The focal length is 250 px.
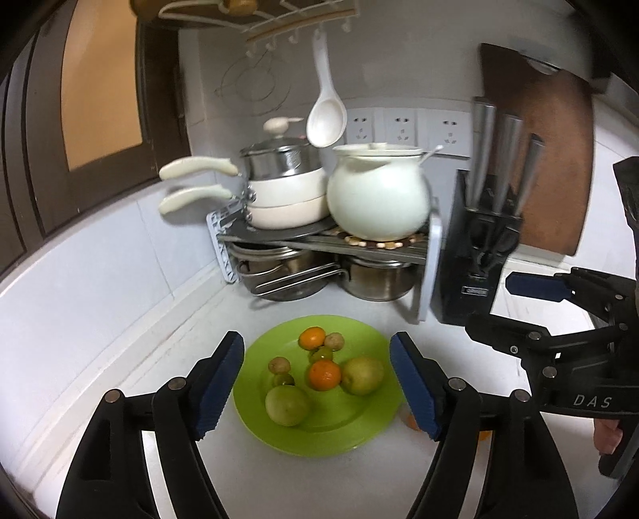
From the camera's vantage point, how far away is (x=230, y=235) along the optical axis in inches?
16.74

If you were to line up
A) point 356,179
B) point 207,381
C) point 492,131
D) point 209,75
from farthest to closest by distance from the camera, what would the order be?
point 209,75
point 356,179
point 492,131
point 207,381

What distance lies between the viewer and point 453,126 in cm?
34.5

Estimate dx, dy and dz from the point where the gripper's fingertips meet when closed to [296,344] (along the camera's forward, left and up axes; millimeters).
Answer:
(223, 30, -74)

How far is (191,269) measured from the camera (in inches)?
17.41

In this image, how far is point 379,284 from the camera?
0.41 metres

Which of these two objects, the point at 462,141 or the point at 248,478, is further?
the point at 462,141

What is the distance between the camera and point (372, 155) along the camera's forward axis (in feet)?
0.86

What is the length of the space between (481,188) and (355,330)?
261mm

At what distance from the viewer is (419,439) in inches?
8.34

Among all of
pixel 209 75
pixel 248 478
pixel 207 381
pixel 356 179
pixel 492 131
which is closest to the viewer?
pixel 207 381

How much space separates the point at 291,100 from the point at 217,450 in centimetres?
57.3

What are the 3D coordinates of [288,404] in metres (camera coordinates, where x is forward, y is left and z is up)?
(0.231, 0.029, -0.140)

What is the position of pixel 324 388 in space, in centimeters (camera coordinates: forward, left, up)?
(27.1, -1.0, -14.0)

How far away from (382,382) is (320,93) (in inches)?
18.97

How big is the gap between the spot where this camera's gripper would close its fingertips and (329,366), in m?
0.17

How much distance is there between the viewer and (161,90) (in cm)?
32.4

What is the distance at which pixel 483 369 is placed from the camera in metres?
0.27

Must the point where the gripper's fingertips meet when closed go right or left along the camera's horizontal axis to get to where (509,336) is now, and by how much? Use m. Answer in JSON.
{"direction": "right", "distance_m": 0.097}

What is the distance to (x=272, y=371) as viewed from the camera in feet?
0.98

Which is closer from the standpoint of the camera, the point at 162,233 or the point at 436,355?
the point at 436,355

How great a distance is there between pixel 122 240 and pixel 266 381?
1.021 feet

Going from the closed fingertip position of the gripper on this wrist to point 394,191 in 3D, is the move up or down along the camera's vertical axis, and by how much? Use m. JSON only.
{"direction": "up", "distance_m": 0.133}

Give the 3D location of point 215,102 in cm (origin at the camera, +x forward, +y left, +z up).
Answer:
(37.6, 20.3, 33.9)

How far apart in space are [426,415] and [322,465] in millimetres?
210

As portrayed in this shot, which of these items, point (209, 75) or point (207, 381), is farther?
point (209, 75)

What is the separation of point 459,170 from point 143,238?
51.4 cm
